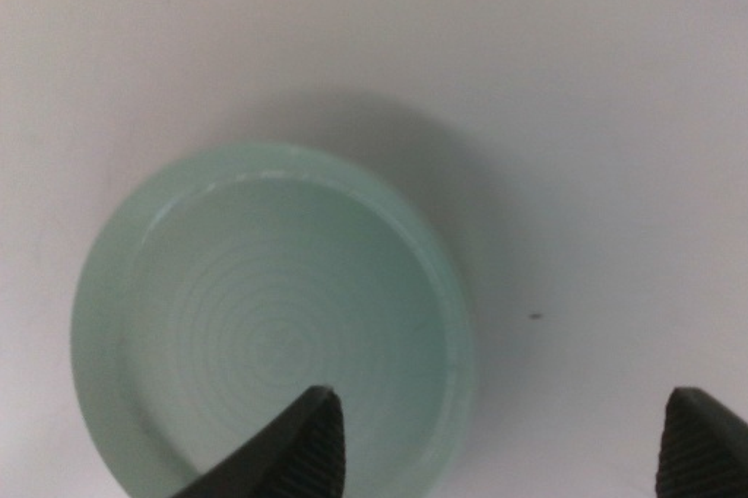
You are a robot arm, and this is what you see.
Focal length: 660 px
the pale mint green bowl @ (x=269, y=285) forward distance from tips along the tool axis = 7 inches
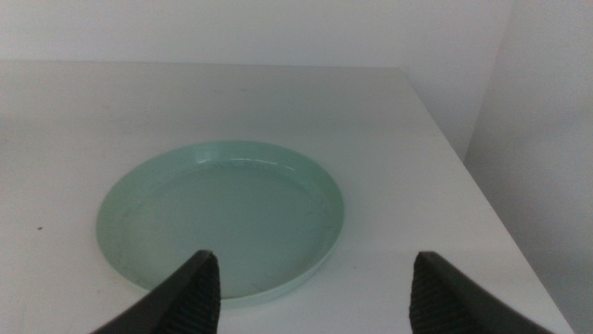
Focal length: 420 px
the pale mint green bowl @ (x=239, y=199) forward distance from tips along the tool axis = 9 inches
